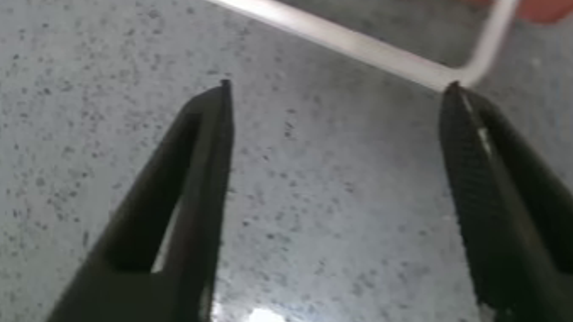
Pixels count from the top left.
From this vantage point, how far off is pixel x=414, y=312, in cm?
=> 27.8
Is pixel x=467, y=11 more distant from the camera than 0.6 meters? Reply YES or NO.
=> NO
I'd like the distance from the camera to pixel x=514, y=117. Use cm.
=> 27.3
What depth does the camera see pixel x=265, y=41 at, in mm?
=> 287
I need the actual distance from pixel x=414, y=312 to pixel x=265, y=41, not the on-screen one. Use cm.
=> 15.7
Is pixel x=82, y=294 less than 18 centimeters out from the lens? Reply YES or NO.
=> YES
